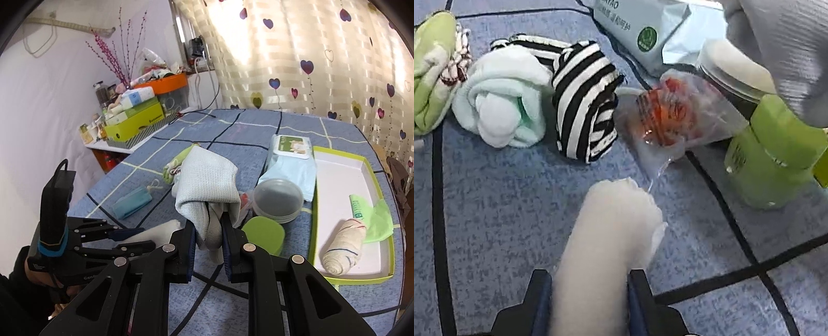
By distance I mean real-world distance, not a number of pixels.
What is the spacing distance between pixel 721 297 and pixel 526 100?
0.15 meters

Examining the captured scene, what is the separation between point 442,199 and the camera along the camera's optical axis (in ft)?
0.52

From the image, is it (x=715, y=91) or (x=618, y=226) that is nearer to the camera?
(x=618, y=226)

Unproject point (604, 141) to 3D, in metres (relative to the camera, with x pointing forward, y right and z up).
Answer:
(0.205, -0.010, 0.016)

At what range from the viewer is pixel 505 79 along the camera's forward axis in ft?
0.58

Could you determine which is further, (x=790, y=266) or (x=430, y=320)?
(x=790, y=266)

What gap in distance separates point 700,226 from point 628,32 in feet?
0.66

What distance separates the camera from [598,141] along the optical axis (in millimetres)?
200

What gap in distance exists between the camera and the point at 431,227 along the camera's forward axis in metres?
0.15

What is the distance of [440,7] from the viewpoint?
0.32 meters

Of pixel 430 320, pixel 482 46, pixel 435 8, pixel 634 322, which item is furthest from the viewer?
pixel 435 8

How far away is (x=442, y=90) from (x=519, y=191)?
74 millimetres

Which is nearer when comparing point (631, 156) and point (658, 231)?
point (658, 231)

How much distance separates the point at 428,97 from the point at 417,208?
6.5 centimetres

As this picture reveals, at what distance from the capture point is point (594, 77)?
0.594 ft

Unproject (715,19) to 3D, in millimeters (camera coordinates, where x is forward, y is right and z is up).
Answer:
(266, 85, 131)

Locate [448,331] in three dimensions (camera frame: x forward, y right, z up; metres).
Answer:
(0.115, -0.071, -0.068)

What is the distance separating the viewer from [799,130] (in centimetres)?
17.8

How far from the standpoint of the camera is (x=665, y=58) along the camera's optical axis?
0.26 m

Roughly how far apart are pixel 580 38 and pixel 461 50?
0.440 ft

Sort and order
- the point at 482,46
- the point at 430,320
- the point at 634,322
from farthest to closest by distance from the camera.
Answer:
the point at 482,46 > the point at 430,320 > the point at 634,322

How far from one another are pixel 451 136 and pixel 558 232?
0.10m

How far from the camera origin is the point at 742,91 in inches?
8.08
